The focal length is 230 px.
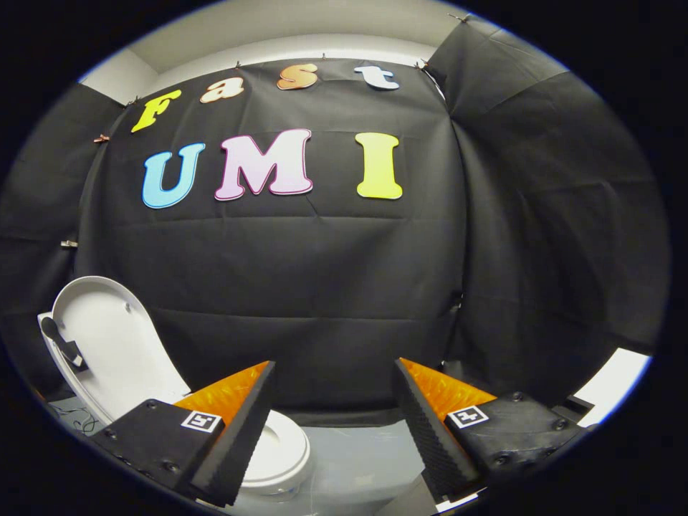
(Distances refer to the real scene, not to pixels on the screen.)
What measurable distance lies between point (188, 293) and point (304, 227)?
1.644ft

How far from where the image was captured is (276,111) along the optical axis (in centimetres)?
75.5

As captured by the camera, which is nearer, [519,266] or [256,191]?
[519,266]

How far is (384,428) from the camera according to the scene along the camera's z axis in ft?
2.11

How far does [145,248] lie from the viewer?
0.71m

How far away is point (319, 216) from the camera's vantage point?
735 mm

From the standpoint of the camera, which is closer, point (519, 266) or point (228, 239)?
point (519, 266)

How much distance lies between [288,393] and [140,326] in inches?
22.31

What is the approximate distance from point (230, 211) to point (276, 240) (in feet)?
0.70

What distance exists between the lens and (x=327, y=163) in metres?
0.75

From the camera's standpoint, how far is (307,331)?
71.3 cm

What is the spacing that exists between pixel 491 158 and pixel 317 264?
0.74 meters

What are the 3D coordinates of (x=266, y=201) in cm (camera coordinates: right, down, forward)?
(-25.6, -22.0, 73.2)

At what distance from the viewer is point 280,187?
740 millimetres

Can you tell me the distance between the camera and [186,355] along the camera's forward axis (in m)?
0.69

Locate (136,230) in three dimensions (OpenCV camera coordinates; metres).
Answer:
(-0.889, -0.151, 0.712)
